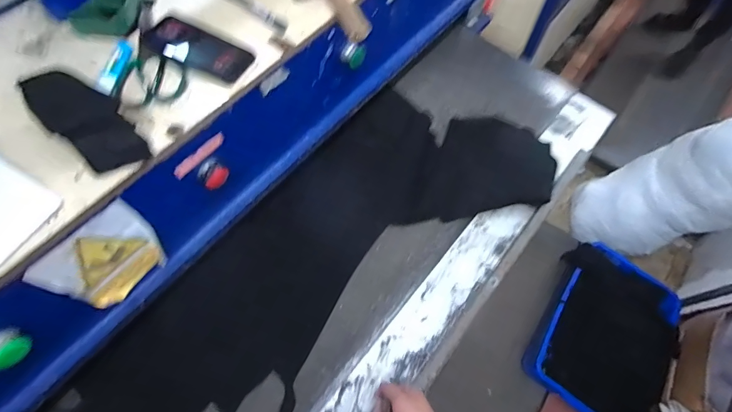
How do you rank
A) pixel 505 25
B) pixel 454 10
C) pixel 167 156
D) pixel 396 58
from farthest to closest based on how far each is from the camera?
1. pixel 505 25
2. pixel 454 10
3. pixel 396 58
4. pixel 167 156

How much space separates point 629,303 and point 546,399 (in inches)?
20.48

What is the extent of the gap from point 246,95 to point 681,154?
1676mm

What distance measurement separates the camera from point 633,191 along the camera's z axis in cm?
166.1

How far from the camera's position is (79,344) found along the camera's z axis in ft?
1.823

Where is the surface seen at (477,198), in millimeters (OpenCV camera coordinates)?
(238, -15, 804)

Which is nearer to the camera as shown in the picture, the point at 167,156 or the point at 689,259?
the point at 167,156

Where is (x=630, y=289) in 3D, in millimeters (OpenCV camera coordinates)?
(1062, 336, 1514)

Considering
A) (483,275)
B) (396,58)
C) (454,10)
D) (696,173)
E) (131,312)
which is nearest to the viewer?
(131,312)

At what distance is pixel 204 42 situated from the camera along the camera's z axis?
0.553 meters

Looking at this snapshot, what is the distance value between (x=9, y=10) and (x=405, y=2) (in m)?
0.678

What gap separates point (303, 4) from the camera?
622mm

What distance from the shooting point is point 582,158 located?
34.87 inches

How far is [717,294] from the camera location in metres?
1.438

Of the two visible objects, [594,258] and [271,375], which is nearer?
[271,375]

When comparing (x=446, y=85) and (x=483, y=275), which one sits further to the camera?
(x=446, y=85)

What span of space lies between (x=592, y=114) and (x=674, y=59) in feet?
5.679

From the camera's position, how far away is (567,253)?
61.81 inches

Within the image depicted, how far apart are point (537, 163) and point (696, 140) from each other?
105.0 cm

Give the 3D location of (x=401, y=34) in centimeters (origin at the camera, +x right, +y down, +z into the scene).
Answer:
(7.6, -36.6, 80.5)

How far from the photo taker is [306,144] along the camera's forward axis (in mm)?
734

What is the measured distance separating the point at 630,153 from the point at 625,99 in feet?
1.044

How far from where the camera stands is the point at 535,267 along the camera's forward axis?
1.484 meters
